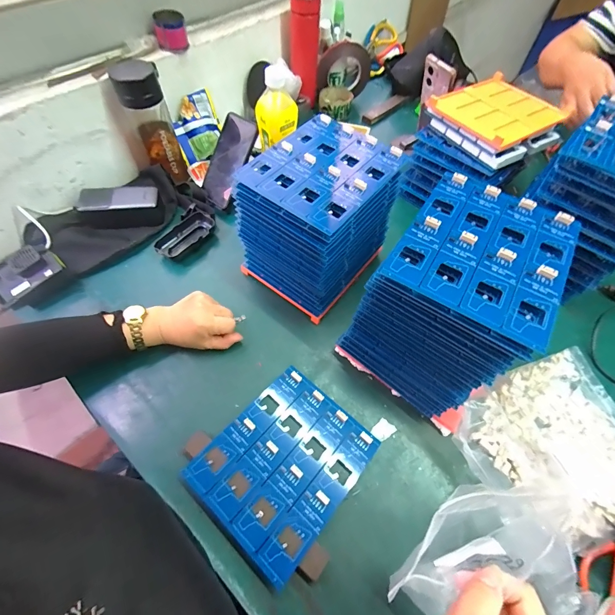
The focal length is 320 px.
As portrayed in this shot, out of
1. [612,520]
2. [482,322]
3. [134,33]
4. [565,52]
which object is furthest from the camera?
[565,52]

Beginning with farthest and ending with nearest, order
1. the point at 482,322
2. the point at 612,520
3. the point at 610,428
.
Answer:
1. the point at 610,428
2. the point at 612,520
3. the point at 482,322

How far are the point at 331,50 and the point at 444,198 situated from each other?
64.2cm

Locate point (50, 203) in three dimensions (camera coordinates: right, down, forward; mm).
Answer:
(-472, -191, 586)

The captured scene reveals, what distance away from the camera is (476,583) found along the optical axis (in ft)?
0.764

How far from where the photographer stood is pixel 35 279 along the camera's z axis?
50.0 cm

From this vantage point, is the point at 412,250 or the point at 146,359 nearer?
the point at 412,250

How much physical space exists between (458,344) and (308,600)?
320 millimetres

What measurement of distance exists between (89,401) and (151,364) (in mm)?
89

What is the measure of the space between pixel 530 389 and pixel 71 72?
87.0 cm

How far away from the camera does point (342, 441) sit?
414 mm

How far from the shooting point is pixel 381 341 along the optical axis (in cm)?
41.1

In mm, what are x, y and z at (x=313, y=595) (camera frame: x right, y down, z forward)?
(7, 314, 349)

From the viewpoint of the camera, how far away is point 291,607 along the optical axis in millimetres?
342

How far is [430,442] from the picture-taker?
42.5cm

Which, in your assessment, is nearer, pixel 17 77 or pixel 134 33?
pixel 17 77

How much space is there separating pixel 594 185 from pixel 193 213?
2.078 ft

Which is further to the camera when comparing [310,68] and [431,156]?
[310,68]

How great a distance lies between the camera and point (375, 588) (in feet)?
1.147

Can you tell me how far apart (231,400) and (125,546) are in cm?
22.3

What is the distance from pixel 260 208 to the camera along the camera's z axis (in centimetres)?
43.2

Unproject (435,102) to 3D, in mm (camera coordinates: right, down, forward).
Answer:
(230, -368, 575)

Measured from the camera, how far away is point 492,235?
1.146 feet
